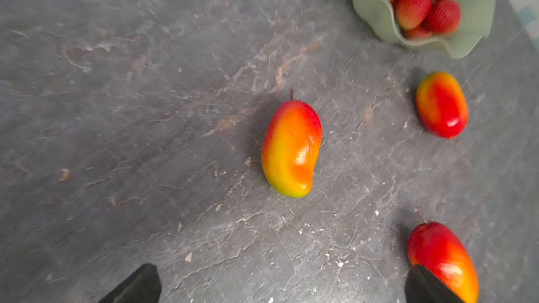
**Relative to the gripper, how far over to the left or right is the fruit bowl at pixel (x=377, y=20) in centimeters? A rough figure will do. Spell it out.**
right by twelve centimetres

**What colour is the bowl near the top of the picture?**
Pale green

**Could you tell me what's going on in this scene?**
Three red and yellow fruits that look like small mangoes lie spread out on a dark grey, stone-like surface. Part of a pale green bowl with red fruits in it shows at the top right, and the dark tips of a gripper show at the bottom edge.

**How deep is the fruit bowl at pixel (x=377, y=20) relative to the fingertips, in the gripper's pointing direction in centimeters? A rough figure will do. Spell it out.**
twenty-six centimetres

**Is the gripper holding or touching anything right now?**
No, the gripper isn't holding or touching anything.

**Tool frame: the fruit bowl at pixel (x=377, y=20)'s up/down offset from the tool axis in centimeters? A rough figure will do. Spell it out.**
up by seven centimetres

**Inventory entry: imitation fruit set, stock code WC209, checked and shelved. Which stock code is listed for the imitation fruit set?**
The stock code listed is WC209.

